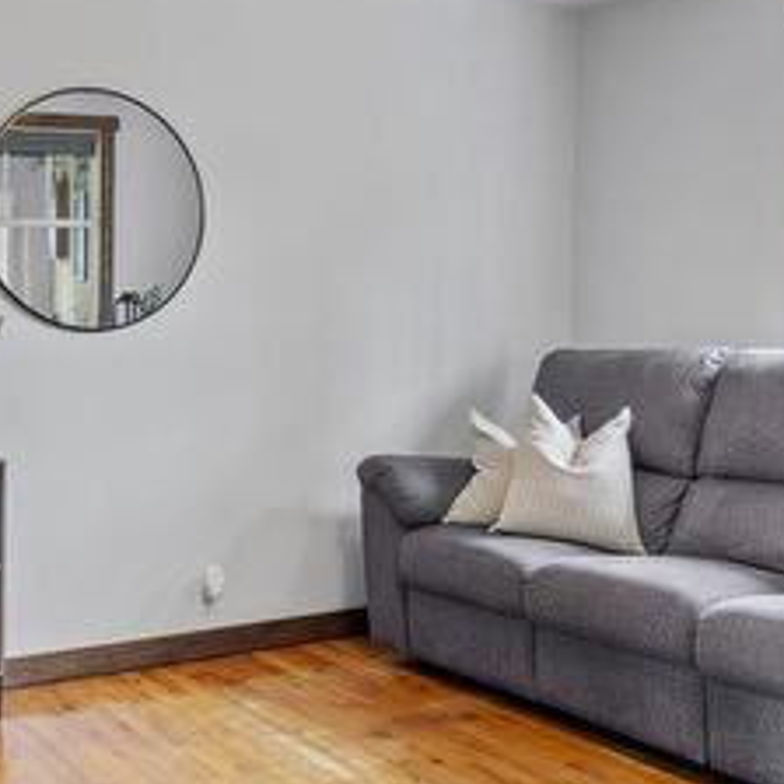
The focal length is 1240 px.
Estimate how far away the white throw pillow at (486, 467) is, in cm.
404.3
